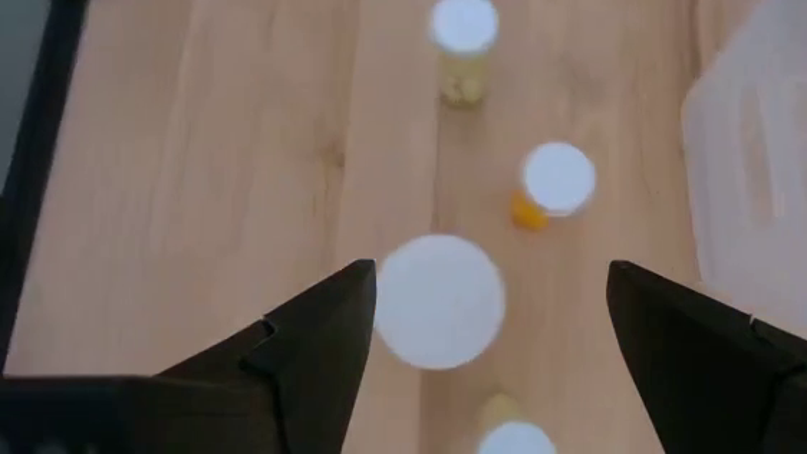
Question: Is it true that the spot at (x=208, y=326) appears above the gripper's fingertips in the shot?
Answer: no

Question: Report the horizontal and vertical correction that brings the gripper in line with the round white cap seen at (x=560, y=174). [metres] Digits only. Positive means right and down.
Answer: (+0.027, -0.005)

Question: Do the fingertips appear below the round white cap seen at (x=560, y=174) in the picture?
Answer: yes

